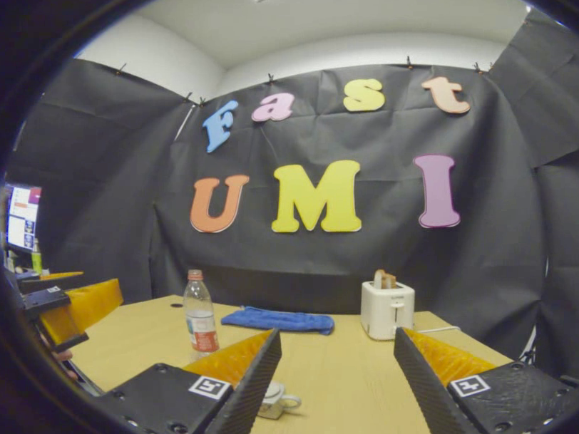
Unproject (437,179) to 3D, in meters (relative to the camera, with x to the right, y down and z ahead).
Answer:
(0.517, -0.162, 0.683)

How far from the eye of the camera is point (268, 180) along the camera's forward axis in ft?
3.229

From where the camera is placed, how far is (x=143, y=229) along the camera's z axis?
3.601ft

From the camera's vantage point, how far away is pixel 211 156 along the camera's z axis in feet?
3.857

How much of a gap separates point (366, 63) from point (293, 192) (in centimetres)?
116.2

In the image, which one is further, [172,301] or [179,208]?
[179,208]

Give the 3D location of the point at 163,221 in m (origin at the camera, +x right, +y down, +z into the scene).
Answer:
(-0.703, 0.017, 1.125)

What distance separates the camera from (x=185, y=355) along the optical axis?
39.8 centimetres

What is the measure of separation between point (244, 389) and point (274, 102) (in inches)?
52.67

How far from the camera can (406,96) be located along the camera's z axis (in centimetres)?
85.0

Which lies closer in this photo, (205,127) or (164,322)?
(164,322)

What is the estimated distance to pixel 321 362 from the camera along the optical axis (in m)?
0.410

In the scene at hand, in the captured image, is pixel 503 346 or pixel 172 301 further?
pixel 172 301

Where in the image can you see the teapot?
(274, 400)

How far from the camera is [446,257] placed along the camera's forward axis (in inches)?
25.36

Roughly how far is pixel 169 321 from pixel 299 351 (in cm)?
45.9

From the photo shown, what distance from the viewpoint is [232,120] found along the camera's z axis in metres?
1.212

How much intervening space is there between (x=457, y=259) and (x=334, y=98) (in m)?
1.000
